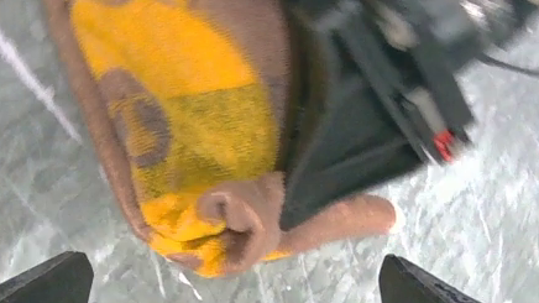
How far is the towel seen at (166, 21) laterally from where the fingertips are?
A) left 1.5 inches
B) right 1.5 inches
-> A
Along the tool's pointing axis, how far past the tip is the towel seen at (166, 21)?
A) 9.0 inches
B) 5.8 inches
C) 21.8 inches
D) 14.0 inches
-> B
